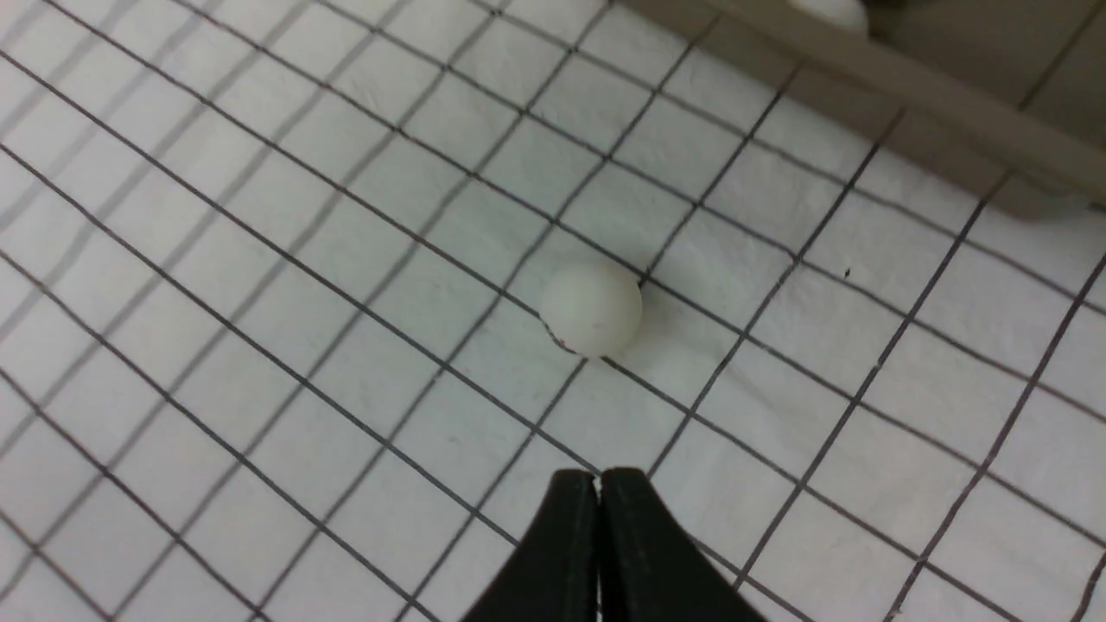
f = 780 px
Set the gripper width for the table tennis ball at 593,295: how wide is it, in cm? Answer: 4.4 centimetres
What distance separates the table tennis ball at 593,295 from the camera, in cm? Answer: 33.1 centimetres
